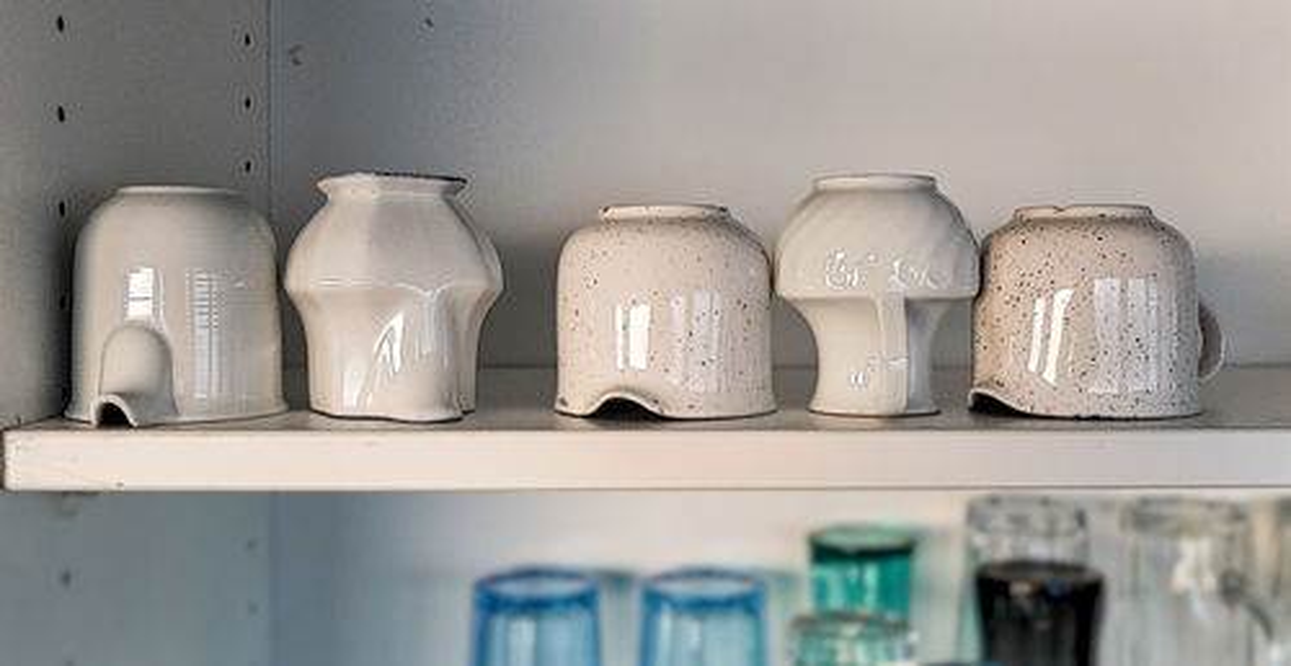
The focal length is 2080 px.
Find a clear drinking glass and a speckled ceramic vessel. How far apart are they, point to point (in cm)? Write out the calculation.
Clear drinking glass: at (863, 566), depth ≈ 115.9 cm
Speckled ceramic vessel: at (1090, 316), depth ≈ 92.6 cm
Difference in the image plane ≈ 15.8 cm
Depth difference = 115.9 - 92.6 = 23.3 cm
Straight-line distance = sqrt(difference in the image plane^2 + depth difference^2) = sqrt(15.8^2 + 23.3^2) = 28.2 cm
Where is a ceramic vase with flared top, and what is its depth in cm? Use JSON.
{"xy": [393, 298], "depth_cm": 91.5}
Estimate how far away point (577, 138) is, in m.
1.15
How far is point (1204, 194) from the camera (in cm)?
114.2
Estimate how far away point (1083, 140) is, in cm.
114.3
